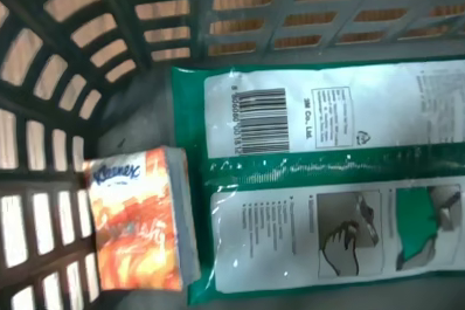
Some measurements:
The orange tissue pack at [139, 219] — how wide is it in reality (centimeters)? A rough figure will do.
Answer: 5 cm.
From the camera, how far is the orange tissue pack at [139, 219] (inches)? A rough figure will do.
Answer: 8 in.
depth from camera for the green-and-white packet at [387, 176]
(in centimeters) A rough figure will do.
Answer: 23 cm.
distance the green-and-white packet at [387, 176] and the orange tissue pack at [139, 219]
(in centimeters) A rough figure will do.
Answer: 15 cm.
